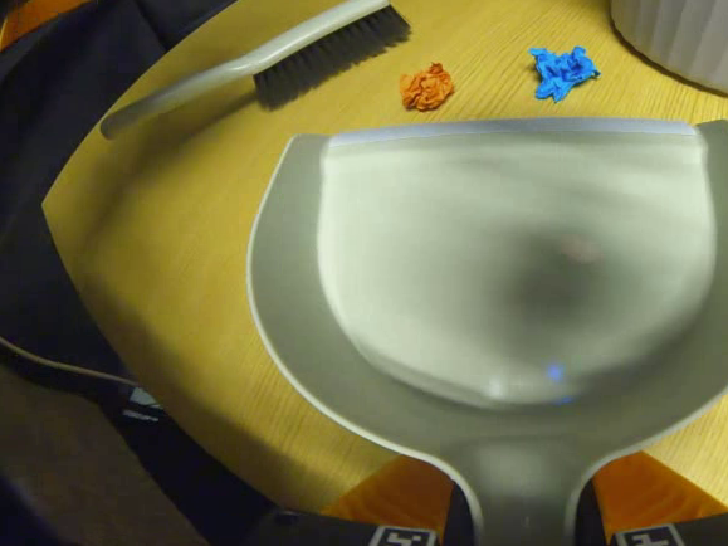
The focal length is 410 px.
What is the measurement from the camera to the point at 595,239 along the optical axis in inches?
5.88

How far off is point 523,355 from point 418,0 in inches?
15.16

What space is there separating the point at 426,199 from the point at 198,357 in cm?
19.2

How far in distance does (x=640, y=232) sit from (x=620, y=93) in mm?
144

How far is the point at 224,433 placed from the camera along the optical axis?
0.747 ft

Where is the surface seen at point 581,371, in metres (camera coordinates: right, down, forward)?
(0.084, 0.047, 0.140)

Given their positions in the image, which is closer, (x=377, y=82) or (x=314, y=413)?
(x=314, y=413)

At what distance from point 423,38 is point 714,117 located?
0.805 ft

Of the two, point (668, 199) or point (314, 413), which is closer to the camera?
point (668, 199)

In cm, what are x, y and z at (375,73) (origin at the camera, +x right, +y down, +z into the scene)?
(-0.4, -17.6, 28.8)

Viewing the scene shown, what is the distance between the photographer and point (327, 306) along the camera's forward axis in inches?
7.33

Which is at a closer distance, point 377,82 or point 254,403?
point 254,403

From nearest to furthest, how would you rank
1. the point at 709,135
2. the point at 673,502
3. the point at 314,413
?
the point at 673,502, the point at 709,135, the point at 314,413

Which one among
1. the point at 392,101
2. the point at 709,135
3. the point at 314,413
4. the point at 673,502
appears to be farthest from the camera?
the point at 392,101

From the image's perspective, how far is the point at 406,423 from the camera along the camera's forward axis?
0.136m

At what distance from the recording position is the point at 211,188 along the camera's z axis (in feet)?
1.007

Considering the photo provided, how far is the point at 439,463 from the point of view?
108 mm

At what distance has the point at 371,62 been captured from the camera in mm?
296

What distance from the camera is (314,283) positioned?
7.40 inches

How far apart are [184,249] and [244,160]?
9.0 cm

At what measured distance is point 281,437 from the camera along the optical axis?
0.690ft

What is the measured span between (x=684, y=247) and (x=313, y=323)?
0.540 ft

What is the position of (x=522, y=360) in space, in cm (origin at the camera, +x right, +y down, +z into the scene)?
(6.3, 4.2, 15.3)
